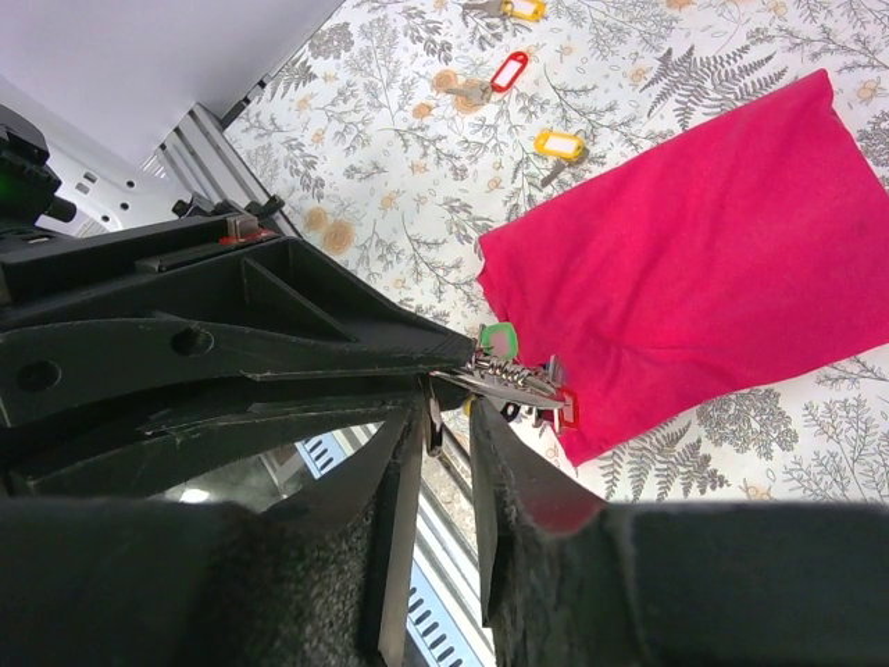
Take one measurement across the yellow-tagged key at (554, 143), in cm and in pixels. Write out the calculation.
Actual size ≈ 4.7 cm
Endpoints: (534, 140), (582, 149)
Apparent size = √((582 - 534)² + (149 - 140)²) = 49 px
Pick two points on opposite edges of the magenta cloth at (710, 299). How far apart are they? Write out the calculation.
Actual size ≈ 21.2 cm
Endpoints: (644, 153), (750, 386)
Apparent size = √((750 - 644)² + (386 - 153)²) = 256 px
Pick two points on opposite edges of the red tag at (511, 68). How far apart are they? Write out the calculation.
Actual size ≈ 4.8 cm
Endpoints: (494, 91), (523, 53)
Apparent size = √((523 - 494)² + (91 - 53)²) = 48 px
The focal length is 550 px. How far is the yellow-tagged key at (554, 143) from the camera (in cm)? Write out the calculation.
Distance = focal length × actual size / apparent size = 550 × 4.7 / 49 = 52.8 cm
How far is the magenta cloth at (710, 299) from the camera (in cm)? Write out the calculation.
Distance = focal length × actual size / apparent size = 550 × 21.2 / 256 = 45.5 cm
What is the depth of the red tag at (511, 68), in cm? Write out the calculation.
Distance = focal length × actual size / apparent size = 550 × 4.8 / 48 = 55.0 cm
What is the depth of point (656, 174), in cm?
45.6
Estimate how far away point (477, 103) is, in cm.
55.3
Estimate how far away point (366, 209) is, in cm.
57.5
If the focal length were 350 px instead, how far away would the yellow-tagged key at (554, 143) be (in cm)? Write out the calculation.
Distance = focal length × actual size / apparent size = 350 × 4.7 / 49 = 33.6 cm
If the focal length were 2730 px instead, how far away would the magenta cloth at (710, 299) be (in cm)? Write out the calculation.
Distance = focal length × actual size / apparent size = 2730 × 21.2 / 256 = 226.1 cm
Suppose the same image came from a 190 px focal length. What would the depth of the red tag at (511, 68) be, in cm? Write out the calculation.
Distance = focal length × actual size / apparent size = 190 × 4.8 / 48 = 19.0 cm
